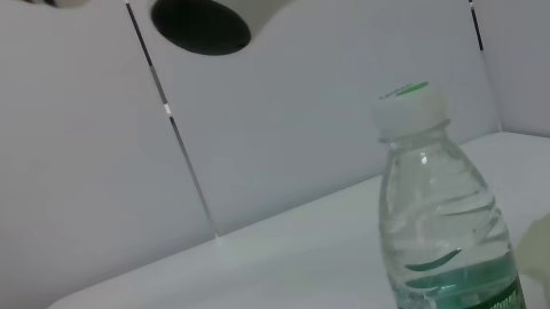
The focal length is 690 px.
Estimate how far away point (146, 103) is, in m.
0.800
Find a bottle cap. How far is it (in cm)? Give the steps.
Pixel: (415, 109)
Edges: (373, 120), (443, 100)
Size in the image = sqrt((443 - 373)^2 + (120 - 100)^2) = 73 px
Physical size: about 3.1 cm
Depth = focal length * physical size / size in the image = 690 * 3.1 / 73 = 29.3 cm
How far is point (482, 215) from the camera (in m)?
0.307
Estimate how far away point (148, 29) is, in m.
0.784
